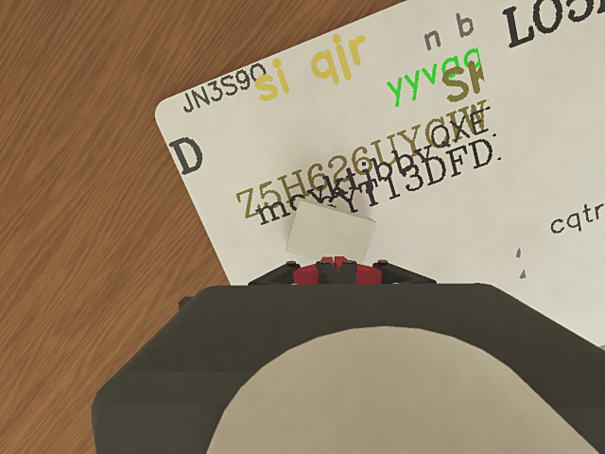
depth of the block at (x=329, y=233)
Answer:
212 mm.
Please determine whether the spot at (x=347, y=68) is closer to the camera than the spot at (x=203, y=252). Yes or no?
Answer:
Yes.
Please determine how far apart the spot at (x=149, y=77) and the spot at (x=97, y=18) are.
Answer:
Roughly 50 mm.
Tell me the distance from the viewpoint to the spot at (x=476, y=32).
Answer:
Approximately 203 mm.
At what distance from the camera does the spot at (x=149, y=77) appear?
Answer:
I'd say 209 mm.
For my depth test, please say which of the spot at (x=374, y=47) and the spot at (x=50, y=308) is the farther object.
Answer:
That would be the spot at (x=50, y=308).
I'm checking: the spot at (x=97, y=18) further than 500 mm from the camera? Yes or no?
Answer:
No.
